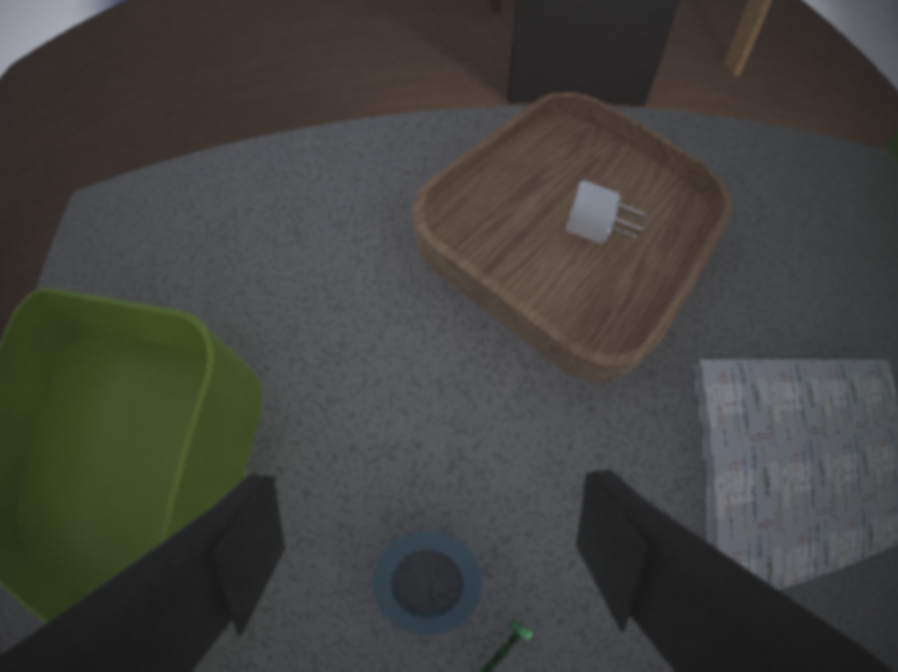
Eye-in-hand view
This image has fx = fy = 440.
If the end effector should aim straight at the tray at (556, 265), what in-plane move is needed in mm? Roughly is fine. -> right 76, then up 69
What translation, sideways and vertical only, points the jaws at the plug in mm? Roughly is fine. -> right 99, then up 99
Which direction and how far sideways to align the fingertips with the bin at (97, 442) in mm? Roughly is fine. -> left 208
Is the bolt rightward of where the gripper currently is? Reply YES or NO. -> YES
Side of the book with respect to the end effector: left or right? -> right
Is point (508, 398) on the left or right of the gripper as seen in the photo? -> right
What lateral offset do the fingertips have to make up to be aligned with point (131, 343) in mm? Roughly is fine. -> left 196
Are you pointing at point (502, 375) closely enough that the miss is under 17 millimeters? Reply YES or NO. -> NO
